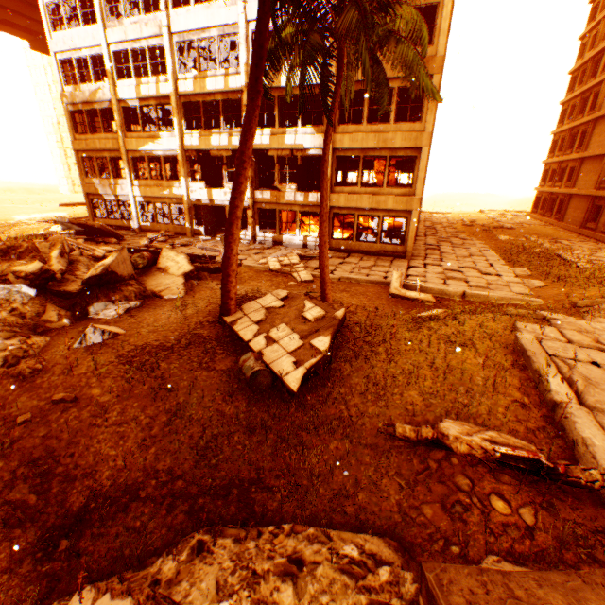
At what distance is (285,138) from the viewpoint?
1717 cm

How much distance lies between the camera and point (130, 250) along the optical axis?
11562 millimetres

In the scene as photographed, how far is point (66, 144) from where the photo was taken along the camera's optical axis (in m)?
66.0

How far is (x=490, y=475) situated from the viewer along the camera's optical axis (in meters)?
3.90

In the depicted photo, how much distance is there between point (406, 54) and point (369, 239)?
12.5 meters

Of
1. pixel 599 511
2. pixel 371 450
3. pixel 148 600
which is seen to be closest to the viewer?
pixel 148 600

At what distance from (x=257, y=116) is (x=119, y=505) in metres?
7.80

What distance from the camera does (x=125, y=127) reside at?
2081cm

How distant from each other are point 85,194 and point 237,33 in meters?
16.9

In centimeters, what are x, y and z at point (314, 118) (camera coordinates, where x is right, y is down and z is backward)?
(99, -1543, -2539)

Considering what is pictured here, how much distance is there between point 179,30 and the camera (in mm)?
17203

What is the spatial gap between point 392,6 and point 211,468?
10436 millimetres

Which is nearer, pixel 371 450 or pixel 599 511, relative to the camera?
pixel 599 511

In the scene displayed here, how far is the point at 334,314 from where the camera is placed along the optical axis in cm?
804

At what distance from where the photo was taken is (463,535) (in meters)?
3.36

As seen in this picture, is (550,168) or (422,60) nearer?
(422,60)

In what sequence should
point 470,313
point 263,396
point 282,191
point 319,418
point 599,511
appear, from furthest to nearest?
1. point 282,191
2. point 470,313
3. point 263,396
4. point 319,418
5. point 599,511

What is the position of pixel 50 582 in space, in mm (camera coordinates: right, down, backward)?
(-2738, 3046, -3287)

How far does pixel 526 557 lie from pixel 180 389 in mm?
5754

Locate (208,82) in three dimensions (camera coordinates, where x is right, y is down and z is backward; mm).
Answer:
(-5485, -12817, -17641)

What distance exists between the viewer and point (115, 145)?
70.4 feet

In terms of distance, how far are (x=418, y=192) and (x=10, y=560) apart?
1776cm

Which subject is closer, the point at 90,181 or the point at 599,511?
the point at 599,511
